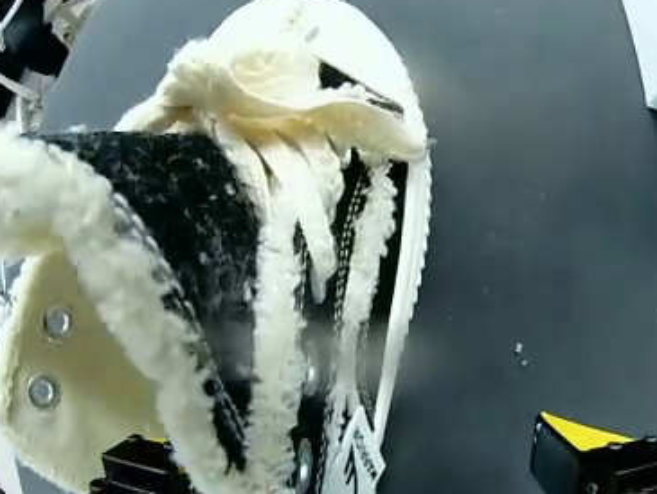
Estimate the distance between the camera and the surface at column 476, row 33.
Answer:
6.2 inches
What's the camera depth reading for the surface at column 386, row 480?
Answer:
5.3 inches
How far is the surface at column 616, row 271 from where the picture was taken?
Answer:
5.1 inches
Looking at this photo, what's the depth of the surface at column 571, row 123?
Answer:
5.6 inches
